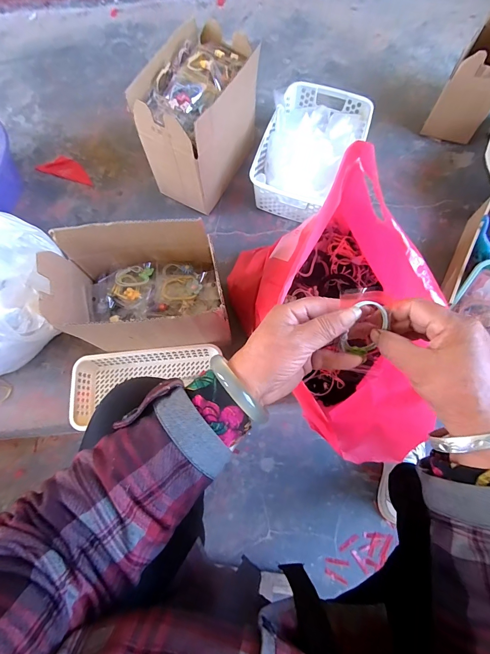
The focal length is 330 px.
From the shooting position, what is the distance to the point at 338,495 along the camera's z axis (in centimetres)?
72.1

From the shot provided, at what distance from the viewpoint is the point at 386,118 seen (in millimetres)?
812

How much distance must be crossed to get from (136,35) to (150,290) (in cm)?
84.0

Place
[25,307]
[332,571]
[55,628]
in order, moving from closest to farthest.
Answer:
1. [55,628]
2. [25,307]
3. [332,571]

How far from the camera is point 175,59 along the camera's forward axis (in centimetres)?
59.3

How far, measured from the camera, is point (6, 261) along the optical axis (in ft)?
1.89

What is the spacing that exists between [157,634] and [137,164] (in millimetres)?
847

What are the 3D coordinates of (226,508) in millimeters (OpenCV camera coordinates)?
(-40, 399, 719)

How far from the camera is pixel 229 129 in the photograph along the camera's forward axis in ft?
2.03

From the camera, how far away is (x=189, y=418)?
268 millimetres

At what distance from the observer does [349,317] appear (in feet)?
0.89

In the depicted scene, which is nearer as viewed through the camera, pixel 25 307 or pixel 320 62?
pixel 25 307

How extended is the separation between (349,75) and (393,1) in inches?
12.99

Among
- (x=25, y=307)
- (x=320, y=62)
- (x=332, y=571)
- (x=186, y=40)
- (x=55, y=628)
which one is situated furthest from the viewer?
(x=320, y=62)

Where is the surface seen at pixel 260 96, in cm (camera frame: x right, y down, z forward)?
(4.0, -58.8, 83.6)

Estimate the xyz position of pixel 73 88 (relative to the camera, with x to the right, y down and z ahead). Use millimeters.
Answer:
(-443, -615, 844)

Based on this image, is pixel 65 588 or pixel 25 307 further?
pixel 25 307

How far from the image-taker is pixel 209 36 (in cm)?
61.1

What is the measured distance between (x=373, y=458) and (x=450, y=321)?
220mm

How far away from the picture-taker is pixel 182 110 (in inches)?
21.81

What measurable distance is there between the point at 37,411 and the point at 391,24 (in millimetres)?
1330

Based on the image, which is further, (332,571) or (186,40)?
(332,571)

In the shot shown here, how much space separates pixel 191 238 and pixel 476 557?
46.2 cm
